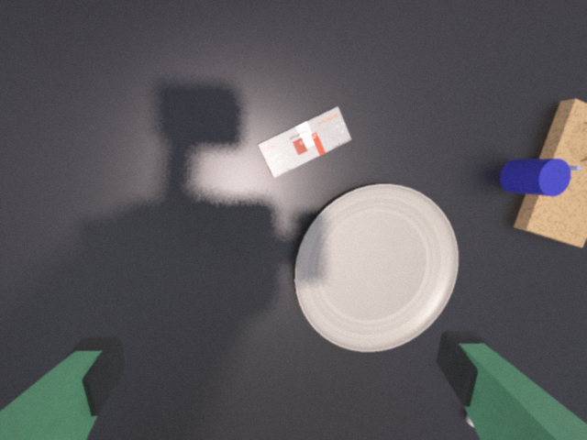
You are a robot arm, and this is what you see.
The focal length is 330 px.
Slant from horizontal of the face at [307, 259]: 21°
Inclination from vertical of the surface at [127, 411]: 90°
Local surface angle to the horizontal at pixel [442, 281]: 25°
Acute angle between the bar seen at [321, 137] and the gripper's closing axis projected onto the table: 25°
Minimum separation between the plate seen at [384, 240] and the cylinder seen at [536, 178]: 3.0 inches
